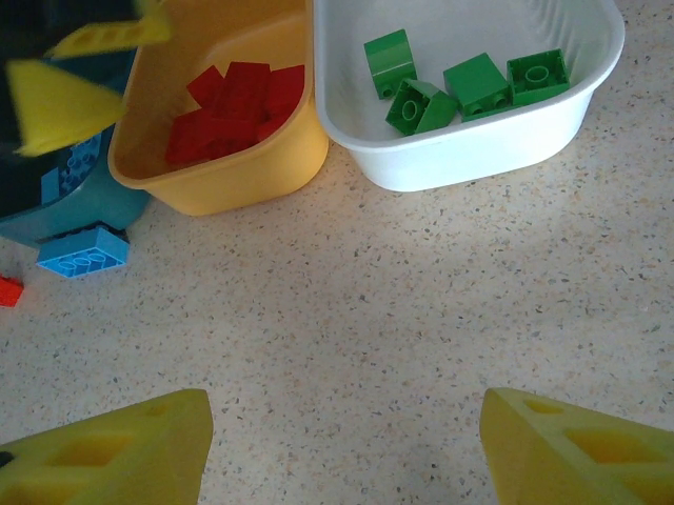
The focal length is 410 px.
If this photo were rotated a quarter turn anticlockwise, which part would the blue brick near (90, 251) end up in, bottom or top?
Options: bottom | top
=> bottom
Suppose you trimmed away the left half of the picture. Would most of the blue brick near (90, 251) remain?
Options: no | yes
=> no
